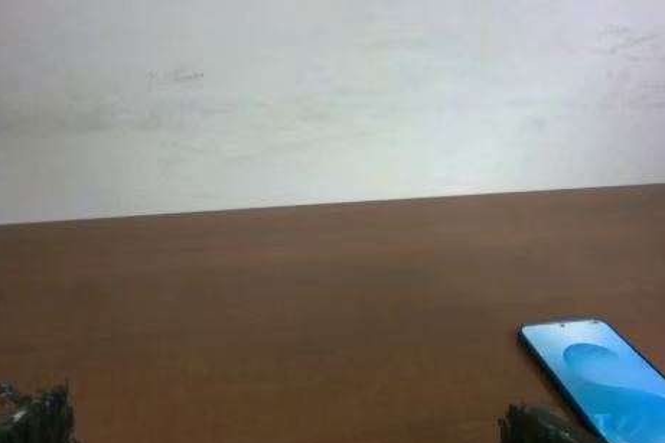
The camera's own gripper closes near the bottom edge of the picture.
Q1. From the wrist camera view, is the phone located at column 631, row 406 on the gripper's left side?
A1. no

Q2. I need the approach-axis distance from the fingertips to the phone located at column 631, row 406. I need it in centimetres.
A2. 16.6

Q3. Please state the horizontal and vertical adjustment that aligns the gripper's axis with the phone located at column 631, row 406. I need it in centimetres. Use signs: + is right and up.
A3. (22.4, -15.2)

